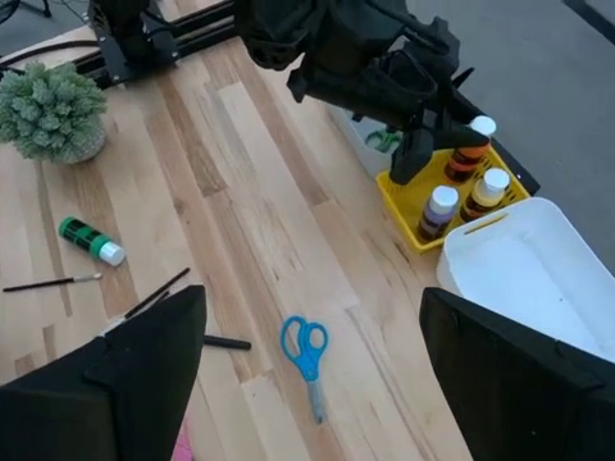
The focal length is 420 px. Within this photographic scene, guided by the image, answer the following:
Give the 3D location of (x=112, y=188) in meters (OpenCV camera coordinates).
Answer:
(-0.299, -0.064, 0.613)

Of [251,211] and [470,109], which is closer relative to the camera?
[470,109]

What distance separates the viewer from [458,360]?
0.091m

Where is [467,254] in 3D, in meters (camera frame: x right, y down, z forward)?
(0.201, 0.030, 0.542)

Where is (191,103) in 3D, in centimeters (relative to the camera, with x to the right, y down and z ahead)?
(-19.4, -21.2, 67.8)

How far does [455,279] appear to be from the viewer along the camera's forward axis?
472 millimetres

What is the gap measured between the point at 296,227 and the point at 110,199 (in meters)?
0.286

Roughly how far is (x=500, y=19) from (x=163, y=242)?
197.4 centimetres

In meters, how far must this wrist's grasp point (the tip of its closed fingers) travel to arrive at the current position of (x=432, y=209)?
0.400

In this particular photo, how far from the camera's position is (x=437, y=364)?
100mm

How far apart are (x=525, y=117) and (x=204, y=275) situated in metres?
1.597

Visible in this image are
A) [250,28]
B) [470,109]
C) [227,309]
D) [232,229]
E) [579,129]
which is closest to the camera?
[250,28]

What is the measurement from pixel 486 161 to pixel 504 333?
1.744 ft

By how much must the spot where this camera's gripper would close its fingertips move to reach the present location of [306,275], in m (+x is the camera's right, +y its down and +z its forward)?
(-0.004, 0.040, 0.435)

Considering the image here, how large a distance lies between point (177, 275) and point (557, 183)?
149.2 cm

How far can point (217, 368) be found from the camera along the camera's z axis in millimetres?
499

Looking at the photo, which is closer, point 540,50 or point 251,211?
point 251,211

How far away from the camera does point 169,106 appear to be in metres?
0.676

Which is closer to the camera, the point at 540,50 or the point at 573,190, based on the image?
the point at 573,190

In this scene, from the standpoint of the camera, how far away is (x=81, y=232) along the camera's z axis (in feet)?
1.791

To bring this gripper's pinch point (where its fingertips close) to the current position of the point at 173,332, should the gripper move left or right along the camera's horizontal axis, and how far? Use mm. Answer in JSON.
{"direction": "left", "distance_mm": 29}

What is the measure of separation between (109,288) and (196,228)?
0.470 feet

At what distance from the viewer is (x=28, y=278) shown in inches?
21.86

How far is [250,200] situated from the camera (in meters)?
0.596

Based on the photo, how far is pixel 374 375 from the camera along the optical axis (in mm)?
490

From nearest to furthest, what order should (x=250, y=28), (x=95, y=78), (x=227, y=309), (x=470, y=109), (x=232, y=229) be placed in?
1. (x=250, y=28)
2. (x=470, y=109)
3. (x=227, y=309)
4. (x=232, y=229)
5. (x=95, y=78)

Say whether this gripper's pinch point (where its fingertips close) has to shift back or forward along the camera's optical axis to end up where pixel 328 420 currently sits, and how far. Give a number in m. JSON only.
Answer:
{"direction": "forward", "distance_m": 0.361}
